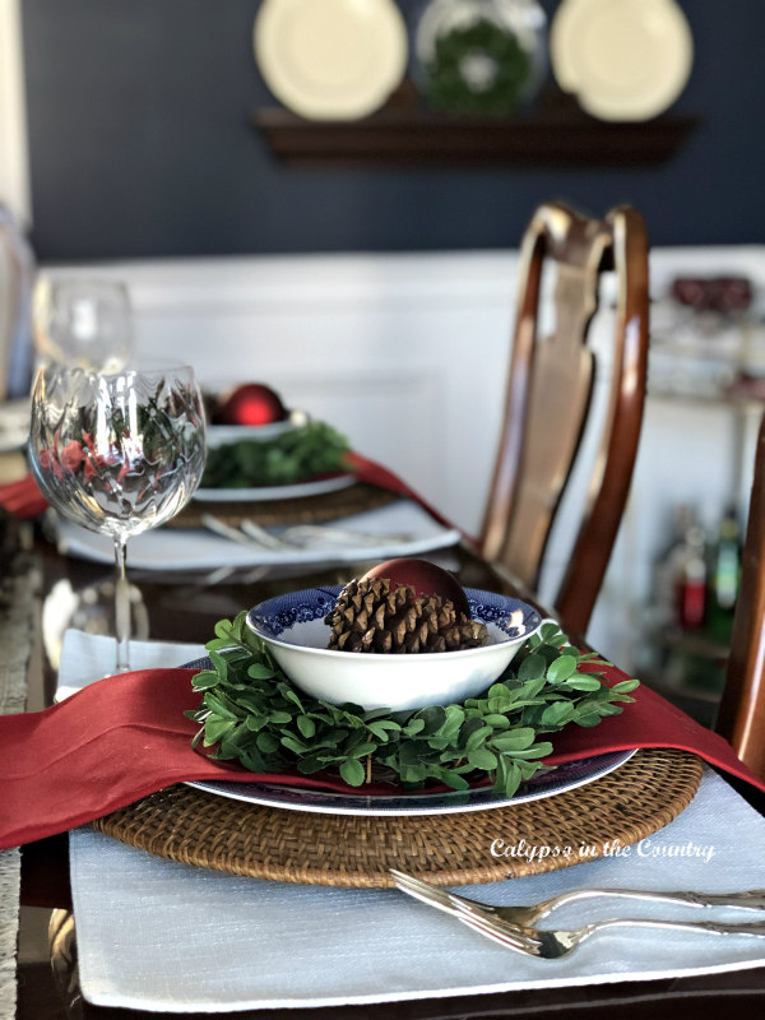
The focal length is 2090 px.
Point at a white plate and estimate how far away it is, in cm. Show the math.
Position in the image: (421, 801)
Edge pixels: (191, 786), (631, 755)
Apparent size = sqrt((631 - 191)^2 + (786 - 755)^2) = 441 px
Actual size ≈ 25.2 cm
Depth = focal length * actual size / apparent size = 2090 * 25.2 / 441 = 119.4 cm
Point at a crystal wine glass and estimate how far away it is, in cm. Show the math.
Position in the image: (116, 454)
Edge pixels: (111, 375), (129, 666)
Apparent size = sqrt((129 - 111)^2 + (666 - 375)^2) = 292 px
Actual size ≈ 20.0 cm
Depth = focal length * actual size / apparent size = 2090 * 20.0 / 292 = 143.2 cm
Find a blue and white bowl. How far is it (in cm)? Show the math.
Position in the image: (393, 671)
Edge pixels: (270, 650), (513, 655)
Apparent size = sqrt((513 - 270)^2 + (655 - 650)^2) = 243 px
Actual size ≈ 14.6 cm
Depth = focal length * actual size / apparent size = 2090 * 14.6 / 243 = 125.6 cm
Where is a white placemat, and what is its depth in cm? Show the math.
Position in the image: (239, 553)
Edge pixels: (66, 553), (457, 534)
Apparent size = sqrt((457 - 66)^2 + (553 - 534)^2) = 391 px
Actual size ≈ 36.7 cm
Depth = focal length * actual size / apparent size = 2090 * 36.7 / 391 = 196.2 cm
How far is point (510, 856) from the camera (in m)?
1.156
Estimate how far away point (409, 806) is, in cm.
118.1
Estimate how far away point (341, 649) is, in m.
1.267
